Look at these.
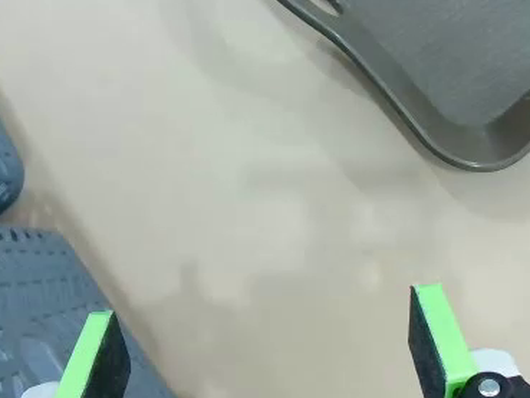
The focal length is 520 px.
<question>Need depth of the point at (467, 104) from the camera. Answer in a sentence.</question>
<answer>The point at (467, 104) sits 0.232 meters from the camera.</answer>
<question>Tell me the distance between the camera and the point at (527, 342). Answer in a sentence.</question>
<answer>The estimated depth of the point at (527, 342) from the camera is 0.229 meters.</answer>
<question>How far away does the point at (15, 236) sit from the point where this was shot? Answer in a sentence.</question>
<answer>The point at (15, 236) sits 0.220 meters from the camera.</answer>
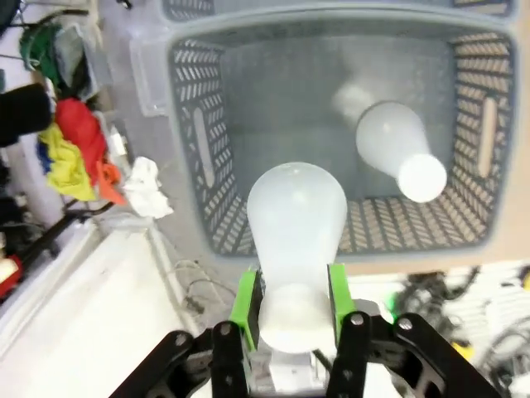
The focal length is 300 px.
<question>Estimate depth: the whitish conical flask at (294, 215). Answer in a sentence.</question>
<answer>The image puts the whitish conical flask at (294, 215) at a depth of 0.185 meters.</answer>
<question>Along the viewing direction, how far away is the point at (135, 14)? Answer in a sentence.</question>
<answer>Relative to the camera, the point at (135, 14) sits at a depth of 1.073 meters.</answer>
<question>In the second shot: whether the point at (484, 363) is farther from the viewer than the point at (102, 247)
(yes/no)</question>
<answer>no</answer>
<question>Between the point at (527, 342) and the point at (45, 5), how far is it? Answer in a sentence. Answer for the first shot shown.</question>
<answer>Taking depth into account, the point at (45, 5) and the point at (527, 342) are 0.319 meters apart.</answer>
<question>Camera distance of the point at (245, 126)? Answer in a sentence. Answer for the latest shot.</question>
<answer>The distance from the camera to the point at (245, 126) comes out to 0.361 meters.</answer>
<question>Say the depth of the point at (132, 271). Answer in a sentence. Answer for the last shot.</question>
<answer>The depth at the point at (132, 271) is 1.335 meters.</answer>
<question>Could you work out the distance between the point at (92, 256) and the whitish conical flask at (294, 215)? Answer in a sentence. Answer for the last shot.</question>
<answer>Measured in 3D, the distance from the point at (92, 256) to the whitish conical flask at (294, 215) is 1.599 meters.</answer>
